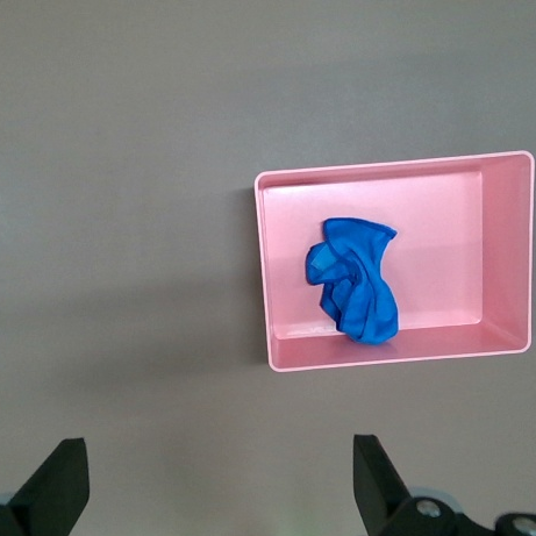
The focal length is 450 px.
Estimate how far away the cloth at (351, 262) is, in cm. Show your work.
True size ≈ 16.2 cm
Opposite edges: (350, 217), (353, 338)
Size in pixels = √((353 - 350)² + (338 - 217)²) = 121 px
Distance from the camera = focal length · true size / size in pixels = 450 · 16.2 / 121 = 60.2 cm
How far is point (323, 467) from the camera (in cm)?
67.9
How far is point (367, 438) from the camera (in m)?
0.144
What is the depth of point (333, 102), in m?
0.593
